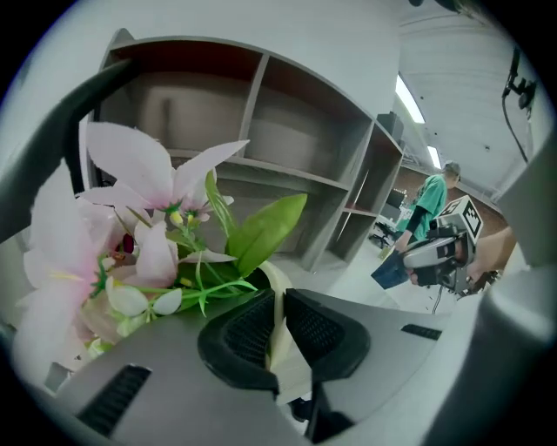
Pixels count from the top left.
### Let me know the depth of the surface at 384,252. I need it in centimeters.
206.5 centimetres

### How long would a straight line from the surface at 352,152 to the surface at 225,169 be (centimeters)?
35.9 centimetres

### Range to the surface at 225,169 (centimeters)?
31.0 centimetres

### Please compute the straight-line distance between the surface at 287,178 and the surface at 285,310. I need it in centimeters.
35.5 centimetres

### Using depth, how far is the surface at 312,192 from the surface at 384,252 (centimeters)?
255.3 centimetres

